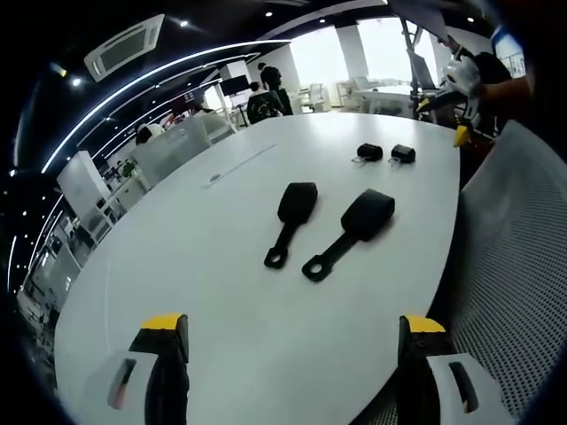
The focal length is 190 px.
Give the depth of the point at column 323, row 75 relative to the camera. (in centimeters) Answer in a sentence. Looking through the camera, the point at column 323, row 75 is about 330.7 centimetres away.
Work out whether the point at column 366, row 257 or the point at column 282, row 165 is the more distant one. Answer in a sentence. Of the pair the point at column 366, row 257 and the point at column 282, row 165, the one farther out is the point at column 282, row 165.
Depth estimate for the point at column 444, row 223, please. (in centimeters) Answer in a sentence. The distance between the camera and the point at column 444, row 223 comes out to 21.3 centimetres.
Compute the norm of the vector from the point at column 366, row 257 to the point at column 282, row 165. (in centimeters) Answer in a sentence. A string stretched from the point at column 366, row 257 to the point at column 282, row 165 would measure 32.8 centimetres.
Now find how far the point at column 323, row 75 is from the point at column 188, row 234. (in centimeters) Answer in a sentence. The 3D distance between the point at column 188, row 234 and the point at column 323, row 75 comes to 468.6 centimetres.
